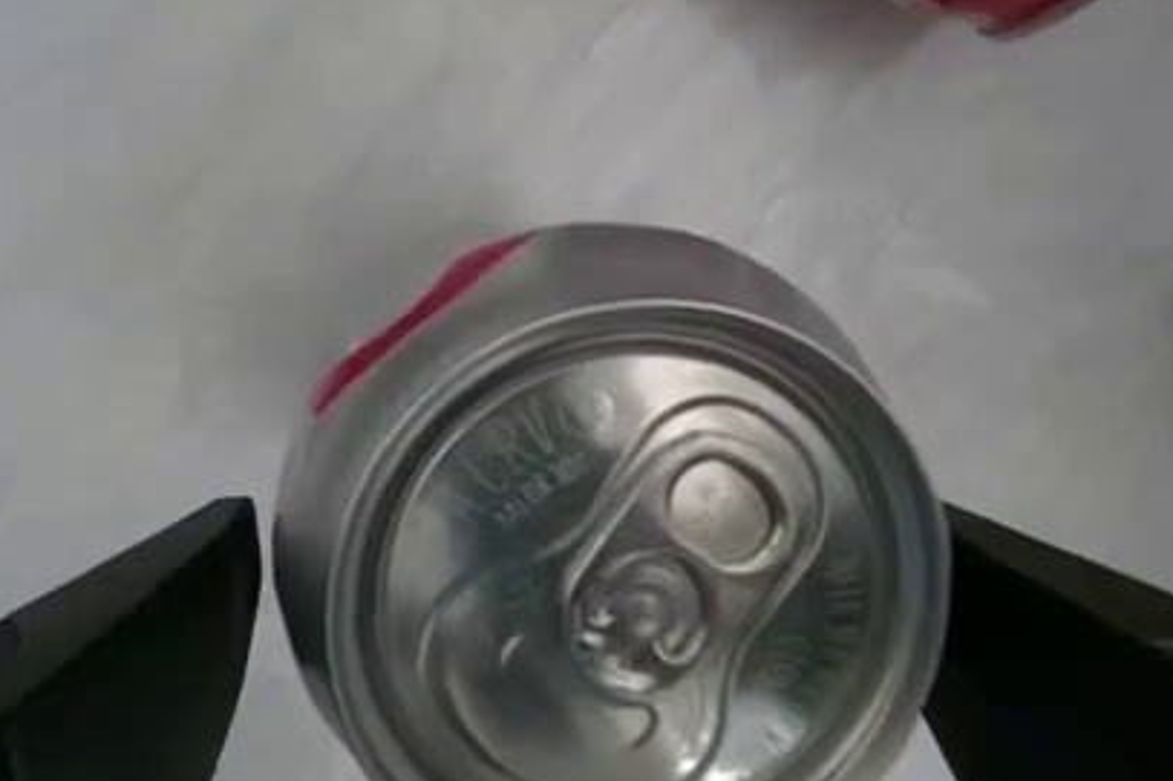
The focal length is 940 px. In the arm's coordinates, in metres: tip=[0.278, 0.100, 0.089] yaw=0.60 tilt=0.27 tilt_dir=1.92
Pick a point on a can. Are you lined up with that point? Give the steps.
Can: pixel (609, 525)
Where the gripper would land: (562, 557)
Gap right in the picture ≈ 0.000 m
Gap up in the picture ≈ 0.010 m
Picture right, in the arm's axes = (cos(yaw), sin(yaw)) = (cos(0.60), sin(0.60)) = (0.825, 0.565)
Picture up, in the arm's axes = (-sin(yaw), cos(yaw)) = (-0.565, 0.825)
Move = gap right * picture right + gap up * picture up = 0.000 * (0.825, 0.565) + 0.010 * (-0.565, 0.825) = (-0.006, 0.008) m
New position = tip + move = (0.278, 0.100) + (-0.006, 0.008) = (0.272, 0.108) m
Length of the move = sqrt((-0.006)^2 + 0.008^2) = 0.010 m
Lined up (within 0.02 m)? 0.010 < 0.02, so yes
